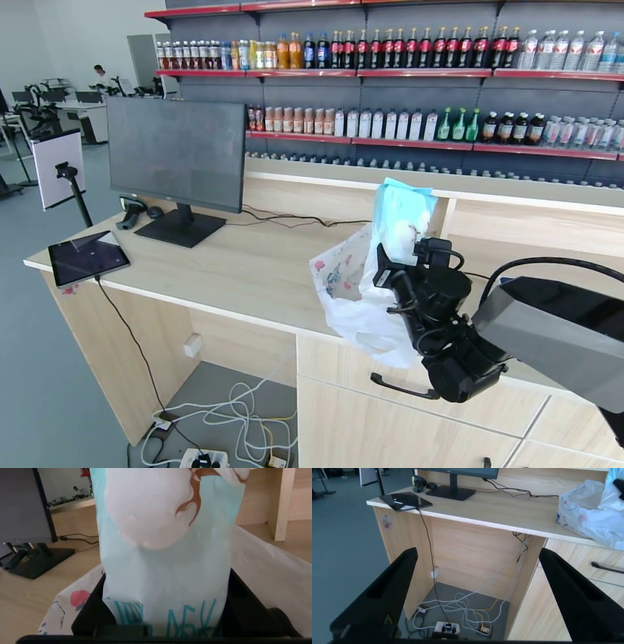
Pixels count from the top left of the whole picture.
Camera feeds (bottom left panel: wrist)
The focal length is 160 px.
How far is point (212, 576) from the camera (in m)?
0.068
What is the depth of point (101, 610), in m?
0.076
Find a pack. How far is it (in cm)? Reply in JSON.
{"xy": [160, 566], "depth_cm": 6.3}
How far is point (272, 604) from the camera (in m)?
0.178
